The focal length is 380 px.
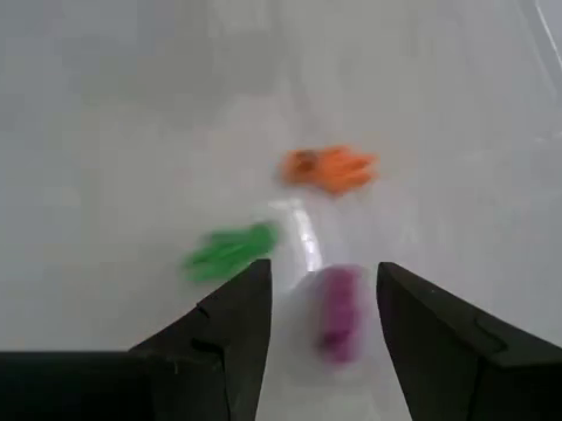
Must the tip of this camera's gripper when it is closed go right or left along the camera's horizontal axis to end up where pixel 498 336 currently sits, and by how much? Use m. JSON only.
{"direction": "right", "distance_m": 0.022}

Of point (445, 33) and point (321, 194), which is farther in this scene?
point (445, 33)

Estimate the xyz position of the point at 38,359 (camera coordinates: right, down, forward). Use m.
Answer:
(-0.023, 0.014, 0.036)

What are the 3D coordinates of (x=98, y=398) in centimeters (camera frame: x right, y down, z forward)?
(-1.7, 1.8, 3.6)

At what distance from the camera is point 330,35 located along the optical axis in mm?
164

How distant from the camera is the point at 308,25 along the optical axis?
16.3cm

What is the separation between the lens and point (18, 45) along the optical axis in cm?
14.3

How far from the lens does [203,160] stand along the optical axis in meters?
0.142

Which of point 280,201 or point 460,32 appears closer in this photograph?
point 280,201

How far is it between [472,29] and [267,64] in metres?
0.102

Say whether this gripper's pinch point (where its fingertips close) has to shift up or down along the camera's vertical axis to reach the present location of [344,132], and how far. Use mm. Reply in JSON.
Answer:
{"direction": "up", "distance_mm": 50}

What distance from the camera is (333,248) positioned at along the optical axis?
14.0cm

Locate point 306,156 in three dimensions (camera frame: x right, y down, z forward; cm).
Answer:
(1.0, -2.1, 14.4)

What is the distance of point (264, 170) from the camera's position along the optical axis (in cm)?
14.5

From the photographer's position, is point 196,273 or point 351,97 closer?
point 196,273

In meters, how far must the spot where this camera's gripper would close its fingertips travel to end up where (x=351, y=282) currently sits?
0.032

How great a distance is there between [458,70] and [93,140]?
157 millimetres

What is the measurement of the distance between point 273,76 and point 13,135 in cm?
9.7

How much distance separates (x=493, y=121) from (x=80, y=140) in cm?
17.0

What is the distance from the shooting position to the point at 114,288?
4.95 inches

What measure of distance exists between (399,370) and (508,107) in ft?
0.461

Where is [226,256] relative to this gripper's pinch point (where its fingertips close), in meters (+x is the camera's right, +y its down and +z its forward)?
(-0.033, -0.003, 0.024)

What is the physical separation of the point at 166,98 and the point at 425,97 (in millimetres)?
108

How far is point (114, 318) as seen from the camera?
12.3cm

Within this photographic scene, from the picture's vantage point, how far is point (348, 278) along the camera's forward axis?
0.138 metres
